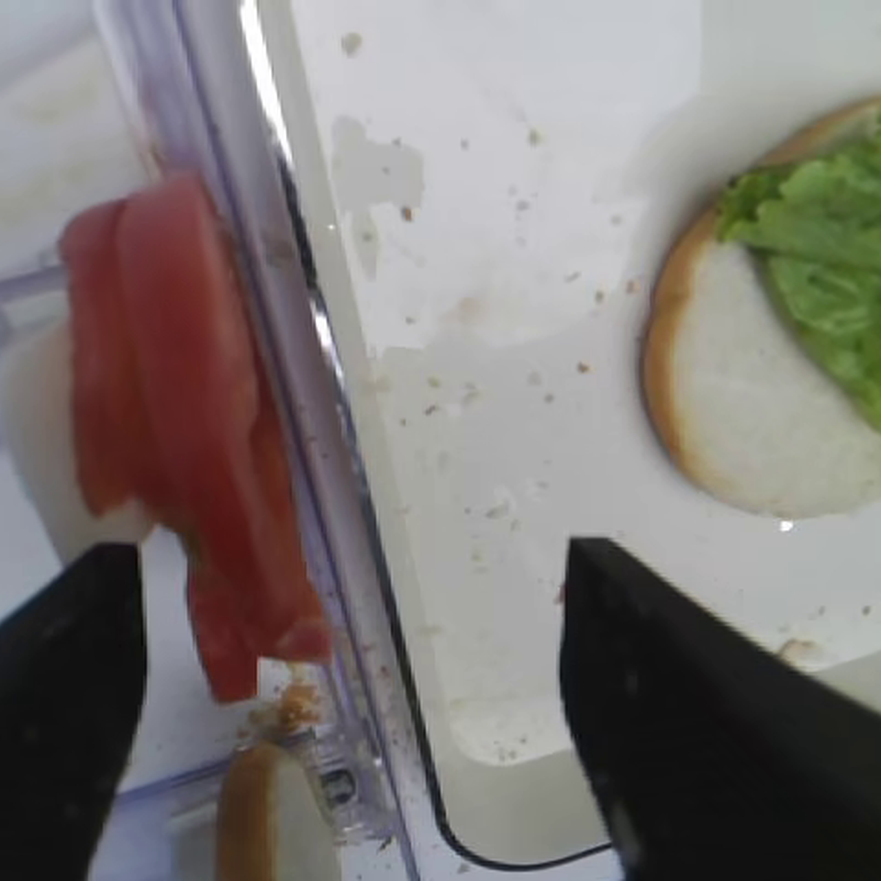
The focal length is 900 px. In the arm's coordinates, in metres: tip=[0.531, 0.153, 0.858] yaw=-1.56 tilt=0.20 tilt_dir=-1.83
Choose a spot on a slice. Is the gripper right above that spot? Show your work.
Slice: pixel (276, 836)
Spot straight below the gripper: (281, 381)
Gap right in the image ≈ -0.010 m
Gap up in the image ≈ -0.077 m
Image right, in the arm's axes = (cos(yaw), sin(yaw)) = (cos(-1.56), sin(-1.56)) = (0.011, -1.000)
Image up, in the arm's axes = (-sin(yaw), cos(yaw)) = (1.000, 0.011)
Move = gap right × image right + gap up × image up = -0.010 × (0.011, -1.000) + (-0.077) × (1.000, 0.011) = (-0.077, 0.009) m
Target = tip + move = (0.531, 0.153) + (-0.077, 0.009) = (0.454, 0.162) m
Distance to move = √((-0.077)² + 0.009²) = 0.078 m
Lined up (within 0.02 m)? 0.078 ≥ 0.02, so no
